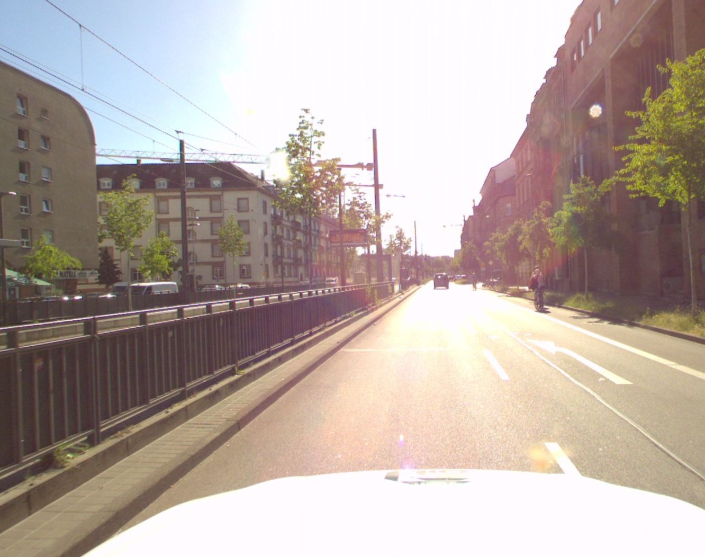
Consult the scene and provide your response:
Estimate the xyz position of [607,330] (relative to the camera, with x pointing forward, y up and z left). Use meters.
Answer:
(13.19, -1.41, -7.01)

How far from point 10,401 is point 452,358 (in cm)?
716

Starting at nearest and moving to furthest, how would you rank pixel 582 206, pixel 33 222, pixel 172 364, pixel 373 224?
1. pixel 172 364
2. pixel 582 206
3. pixel 373 224
4. pixel 33 222

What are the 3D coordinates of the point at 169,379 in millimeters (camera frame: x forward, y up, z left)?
(5261, -966, 1719)

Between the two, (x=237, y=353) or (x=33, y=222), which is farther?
(x=33, y=222)

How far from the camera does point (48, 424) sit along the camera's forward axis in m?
3.78

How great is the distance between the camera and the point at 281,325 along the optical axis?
9.08 metres

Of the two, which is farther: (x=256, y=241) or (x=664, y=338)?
(x=256, y=241)

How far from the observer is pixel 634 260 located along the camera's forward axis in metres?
26.0

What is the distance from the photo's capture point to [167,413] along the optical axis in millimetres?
5097

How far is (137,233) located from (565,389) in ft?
74.0

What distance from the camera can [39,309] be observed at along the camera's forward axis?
2125 cm

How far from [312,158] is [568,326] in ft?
28.6

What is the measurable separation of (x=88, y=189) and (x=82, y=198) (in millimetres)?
1275

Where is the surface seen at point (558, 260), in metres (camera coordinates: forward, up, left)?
(39.58, 1.45, -16.78)

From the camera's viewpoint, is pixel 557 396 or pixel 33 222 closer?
pixel 557 396

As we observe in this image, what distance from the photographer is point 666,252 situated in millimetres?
21029

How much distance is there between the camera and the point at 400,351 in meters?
10.6

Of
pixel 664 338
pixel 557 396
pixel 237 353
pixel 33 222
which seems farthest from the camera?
pixel 33 222

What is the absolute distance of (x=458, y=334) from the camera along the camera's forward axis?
13.3m

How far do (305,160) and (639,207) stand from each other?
19.4 m

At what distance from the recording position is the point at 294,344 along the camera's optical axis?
9832 mm

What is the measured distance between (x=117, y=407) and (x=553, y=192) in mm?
40664
